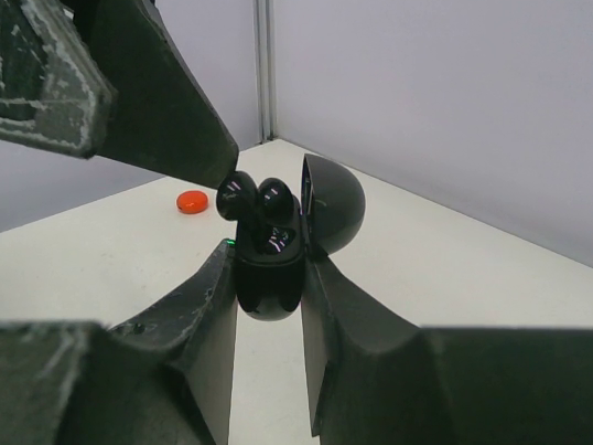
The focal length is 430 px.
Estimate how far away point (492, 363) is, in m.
0.03
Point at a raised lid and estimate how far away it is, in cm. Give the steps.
Pixel: (337, 204)
Opposite edges: (333, 162), (333, 253)
Apparent span = 253 - 162 = 91 px
True span ≈ 2.7 cm
Distance from the camera = focal length * true span / apparent span = 430 * 2.7 / 91 = 12.8 cm
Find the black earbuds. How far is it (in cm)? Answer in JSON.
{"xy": [257, 195], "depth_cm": 13.1}
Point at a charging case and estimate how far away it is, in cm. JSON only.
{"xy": [271, 289], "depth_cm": 11.9}
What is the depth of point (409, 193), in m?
0.70
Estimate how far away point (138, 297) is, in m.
0.50
